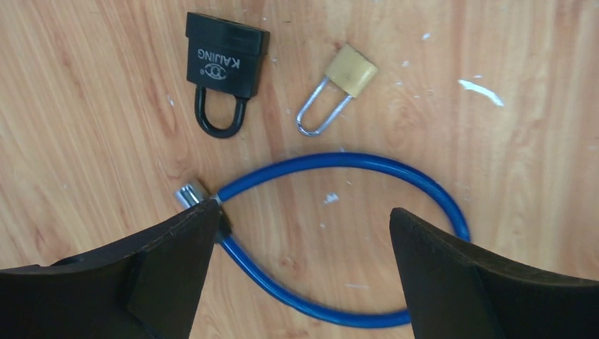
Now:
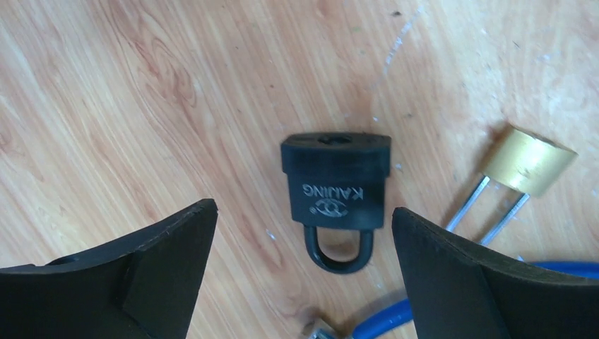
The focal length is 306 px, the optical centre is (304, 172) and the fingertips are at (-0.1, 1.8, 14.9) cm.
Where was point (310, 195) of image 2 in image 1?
[202, 58]
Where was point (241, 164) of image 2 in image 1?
[158, 32]
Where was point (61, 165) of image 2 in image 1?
out of view
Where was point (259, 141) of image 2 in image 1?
[176, 17]
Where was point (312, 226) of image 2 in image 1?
[201, 88]
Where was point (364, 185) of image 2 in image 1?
[241, 57]
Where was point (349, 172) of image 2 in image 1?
[232, 42]
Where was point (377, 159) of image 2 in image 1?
[254, 37]
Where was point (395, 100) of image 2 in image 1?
[280, 7]
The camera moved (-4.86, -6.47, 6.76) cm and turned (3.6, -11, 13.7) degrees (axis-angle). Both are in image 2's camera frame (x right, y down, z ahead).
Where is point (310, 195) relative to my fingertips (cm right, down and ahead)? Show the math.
In image 1: (202, 58)
Lens distortion: small
Without the rotation = (202, 58) rotated by (-3.6, 11, -13.7) degrees = (245, 103)
Parallax in y = 103 - 195 = -92 px
Pixels from centre = 103 - 172 = -69 px
Depth = (focal length * move down - pixels from centre * move ahead) / parallax = (306 * (-6.47) - (-69) * 6.76) / (-92) = (-1979.82 - (-466.44)) / (-92) = -1513.38 / (-92) = 16.4 cm
Right of the camera = (x - centre x) * depth / focal length = (310 - 304) * 16.4 / 306 = 0.3 cm
Down from the camera = (y - centre y) * depth / focal length = (195 - 172) * 16.4 / 306 = 1.2 cm
From the fingertips = (right, down, depth) - fingertips = (0.3, 1.2, 16.4) - (-0.1, 1.8, 14.9) = (0.4, -0.6, 1.5) cm
Between the fingers? maybe
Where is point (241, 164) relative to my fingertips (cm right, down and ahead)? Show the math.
In image 1: (158, 32)
Lens distortion: small
Without the rotation = (158, 32) rotated by (-3.6, 11, -13.7) degrees = (203, 92)
Parallax in y = 92 - 164 = -72 px
Pixels from centre = 92 - 172 = -80 px
Depth = (focal length * move down - pixels from centre * move ahead) / parallax = (306 * (-6.47) - (-80) * 6.76) / (-72) = (-1979.82 - (-540.8)) / (-72) = -1439.02 / (-72) = 20.0 cm
Right of the camera = (x - centre x) * depth / focal length = (241 - 304) * 20.0 / 306 = -4.1 cm
Down from the camera = (y - centre y) * depth / focal length = (164 - 172) * 20.0 / 306 = -0.5 cm
From the fingertips = (right, down, depth) - fingertips = (-4.1, -0.5, 20.0) - (-0.1, 1.8, 14.9) = (-4.0, -2.3, 5.1) cm
Between the fingers? no
